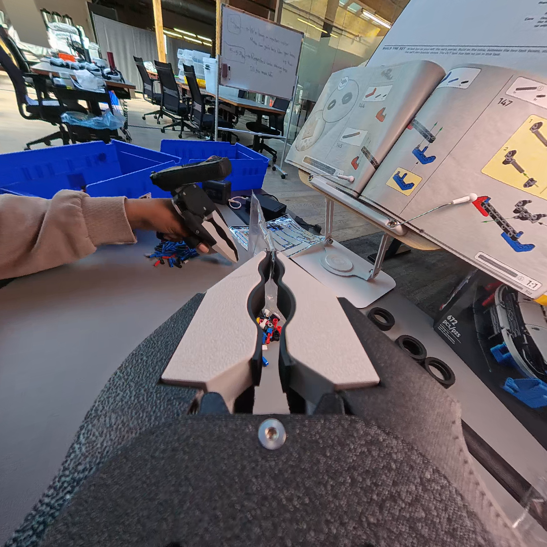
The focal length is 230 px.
> Which lies at the greater depth: the surface at x=520, y=190 or the surface at x=103, y=309?
the surface at x=103, y=309
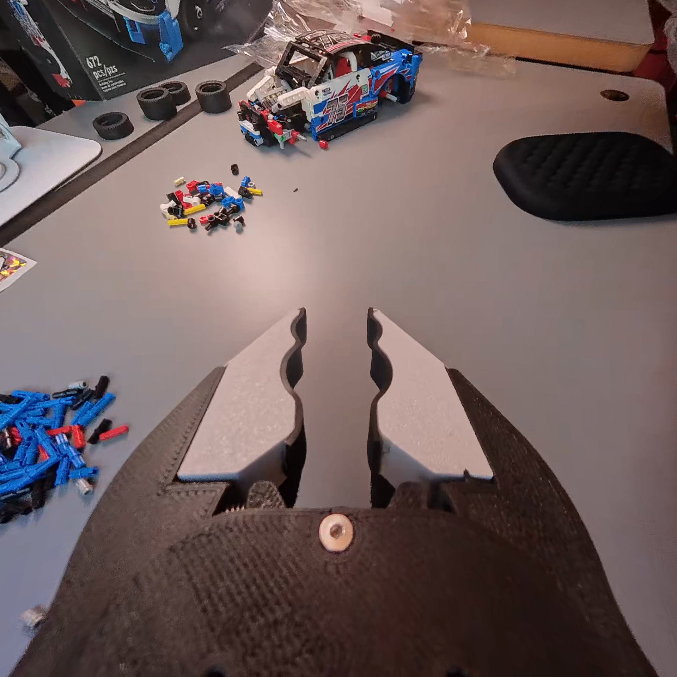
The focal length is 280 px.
> Which lies at the greater depth: the surface at x=157, y=49 or the surface at x=230, y=466?
the surface at x=157, y=49
